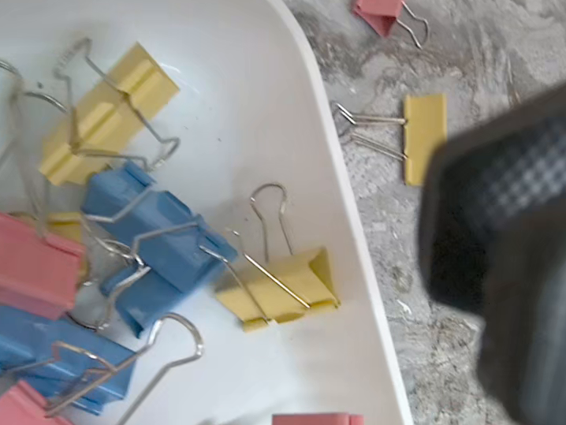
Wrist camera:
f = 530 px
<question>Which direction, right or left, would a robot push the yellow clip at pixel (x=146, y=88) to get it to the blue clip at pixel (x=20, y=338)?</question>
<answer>left</answer>
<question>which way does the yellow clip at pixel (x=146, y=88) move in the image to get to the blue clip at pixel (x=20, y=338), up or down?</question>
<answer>down</answer>
